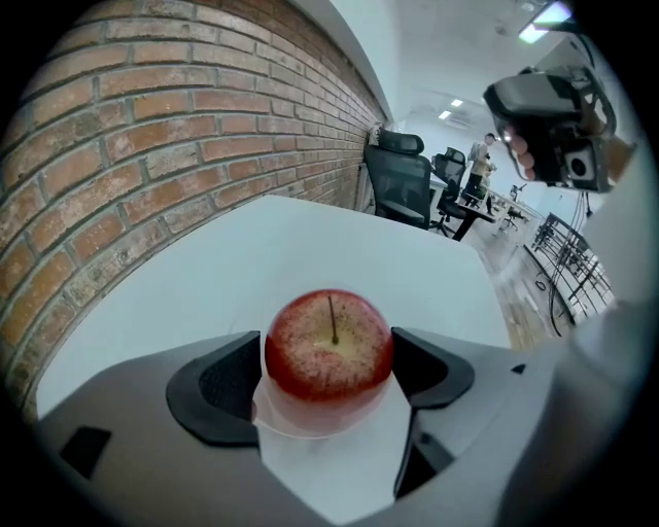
How far apart, point to point, are pixel <359, 223> and the apple at <330, 345>?
279 mm
Estimate the distance between the camera and the apple at <330, 345>.
79 mm
how far pixel <307, 161> from pixel <241, 326>
656 mm
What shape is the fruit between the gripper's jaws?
It is roughly round.
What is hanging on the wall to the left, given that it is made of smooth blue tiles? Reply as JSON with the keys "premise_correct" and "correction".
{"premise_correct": false, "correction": "The wall on the left is made of reddish-brown bricks, not smooth blue tiles, and nothing is seen hanging on it."}
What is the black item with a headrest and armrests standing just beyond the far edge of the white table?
It is an office chair.
How far off is pixel <209, 271> from whoever took this picture?
199 mm
